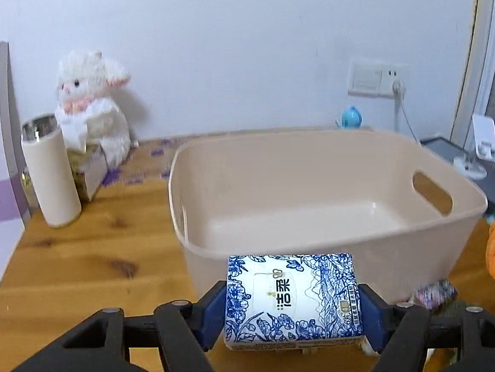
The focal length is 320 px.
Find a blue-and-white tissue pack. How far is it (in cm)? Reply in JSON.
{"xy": [293, 301], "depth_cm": 13.4}
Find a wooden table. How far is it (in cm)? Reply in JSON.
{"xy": [80, 259], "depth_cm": 32.8}
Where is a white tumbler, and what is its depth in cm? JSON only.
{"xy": [50, 177], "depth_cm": 33.2}
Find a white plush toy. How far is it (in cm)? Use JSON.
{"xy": [93, 105], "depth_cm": 44.9}
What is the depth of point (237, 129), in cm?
69.6
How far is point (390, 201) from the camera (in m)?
0.44
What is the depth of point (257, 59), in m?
0.62
